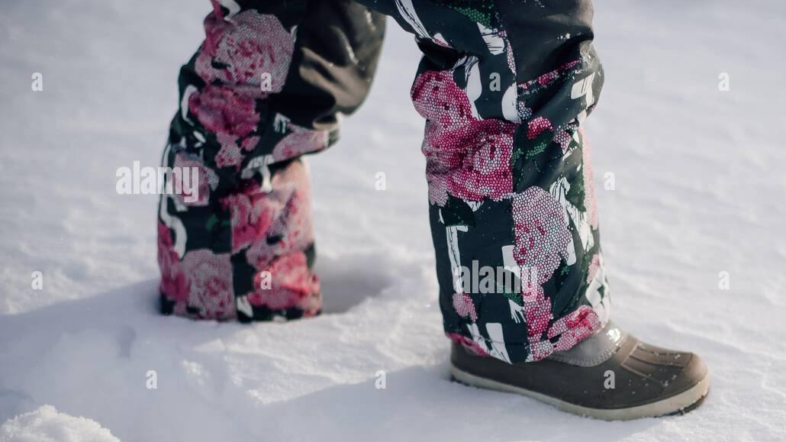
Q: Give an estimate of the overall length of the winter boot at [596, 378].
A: Tip to tip, the winter boot at [596, 378] measures about 21.5 centimetres.
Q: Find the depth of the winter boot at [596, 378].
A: The camera is separated from the winter boot at [596, 378] by 113.0 centimetres.
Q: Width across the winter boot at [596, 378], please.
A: The winter boot at [596, 378] has a width of 7.3 centimetres.
